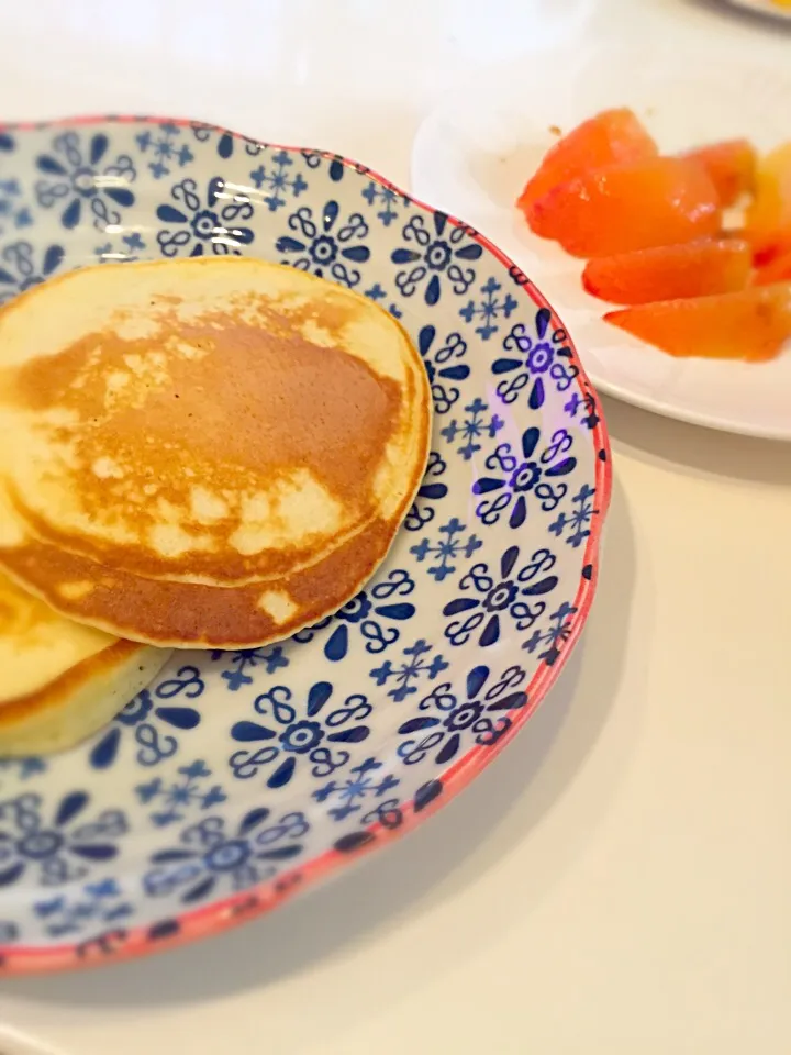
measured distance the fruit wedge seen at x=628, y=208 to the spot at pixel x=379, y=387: 11.7 centimeters
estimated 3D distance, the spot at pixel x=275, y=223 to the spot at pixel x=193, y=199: 2.4 centimeters
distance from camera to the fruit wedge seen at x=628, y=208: 37.2 centimeters
